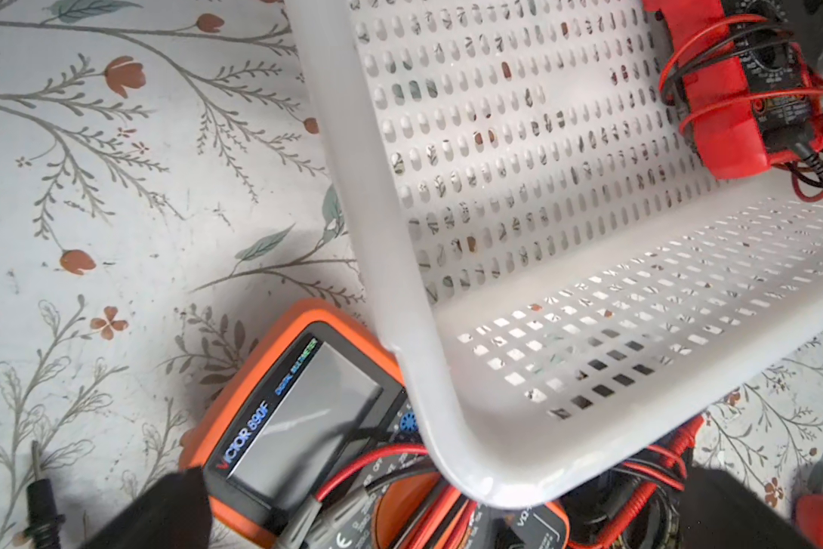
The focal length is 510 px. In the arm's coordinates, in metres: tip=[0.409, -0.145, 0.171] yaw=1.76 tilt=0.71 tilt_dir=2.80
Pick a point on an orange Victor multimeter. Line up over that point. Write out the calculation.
Orange Victor multimeter: at (309, 424)
Going straight down, the gripper lands at: (321, 383)
Offset right in the picture: about -0.005 m
Offset up in the picture: about -0.013 m
Picture right, in the arm's axes = (cos(yaw), sin(yaw)) = (cos(1.76), sin(1.76)) = (-0.188, 0.982)
Picture up, in the arm's axes = (-sin(yaw), cos(yaw)) = (-0.982, -0.188)
Move = offset right * picture right + offset up * picture up = -0.005 * (-0.188, 0.982) + (-0.013) * (-0.982, -0.188) = (0.014, -0.002) m
Goal = tip + move = (0.409, -0.145) + (0.014, -0.002) = (0.423, -0.147) m
Length of the move = sqrt(0.014^2 + (-0.002)^2) = 0.014 m
Lined up to begin with (within 0.02 m)? 0.014 < 0.02, so yes
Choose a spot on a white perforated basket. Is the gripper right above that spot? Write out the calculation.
White perforated basket: at (499, 454)
Going straight down, the gripper lands at: (321, 383)
Offset right in the picture: about 0.044 m
Offset up in the picture: about -0.013 m
Picture right, in the arm's axes = (cos(yaw), sin(yaw)) = (cos(1.76), sin(1.76)) = (-0.188, 0.982)
Picture up, in the arm's axes = (-sin(yaw), cos(yaw)) = (-0.982, -0.188)
Move = offset right * picture right + offset up * picture up = 0.044 * (-0.188, 0.982) + (-0.013) * (-0.982, -0.188) = (0.004, 0.046) m
Goal = tip + move = (0.409, -0.145) + (0.004, 0.046) = (0.413, -0.099) m
Length of the move = sqrt(0.004^2 + 0.046^2) = 0.046 m
Lined up (within 0.02 m)? 0.046 >= 0.02, so no
